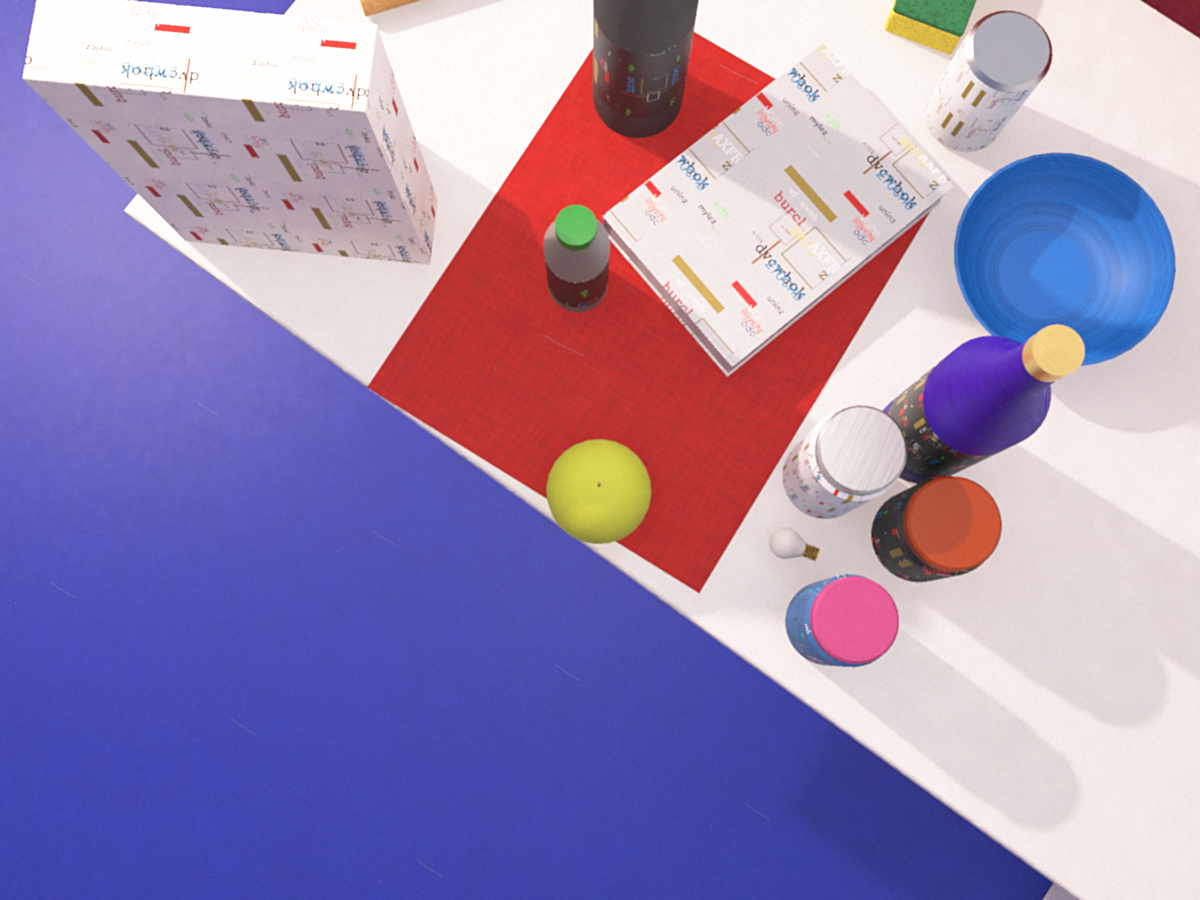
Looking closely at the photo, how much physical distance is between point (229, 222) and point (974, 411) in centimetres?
57.6

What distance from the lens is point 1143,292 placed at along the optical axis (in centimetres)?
99.9

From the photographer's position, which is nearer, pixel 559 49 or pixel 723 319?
pixel 723 319

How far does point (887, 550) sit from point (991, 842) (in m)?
0.976

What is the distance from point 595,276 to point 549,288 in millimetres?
79

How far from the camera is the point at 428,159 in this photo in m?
1.042

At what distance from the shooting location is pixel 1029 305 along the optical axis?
1022mm

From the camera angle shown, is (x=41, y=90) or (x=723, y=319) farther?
(x=723, y=319)

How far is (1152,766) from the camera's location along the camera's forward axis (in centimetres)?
96.8

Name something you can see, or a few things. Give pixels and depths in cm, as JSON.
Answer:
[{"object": "bowl", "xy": [1065, 253], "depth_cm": 102.9}, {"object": "box", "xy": [242, 123], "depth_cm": 76.9}]

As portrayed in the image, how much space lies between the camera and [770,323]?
984 mm

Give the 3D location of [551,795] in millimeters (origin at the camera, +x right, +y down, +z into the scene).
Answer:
(-68, 485, 1742)

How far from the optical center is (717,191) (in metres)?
1.001

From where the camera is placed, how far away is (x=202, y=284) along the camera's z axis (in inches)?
73.01

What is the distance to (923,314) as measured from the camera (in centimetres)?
102.4

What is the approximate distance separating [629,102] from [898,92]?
0.244 metres

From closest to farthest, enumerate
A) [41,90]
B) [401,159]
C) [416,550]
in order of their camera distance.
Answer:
[41,90] → [401,159] → [416,550]

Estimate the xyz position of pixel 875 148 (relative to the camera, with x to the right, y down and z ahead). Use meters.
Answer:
(0.224, -0.245, 1.008)
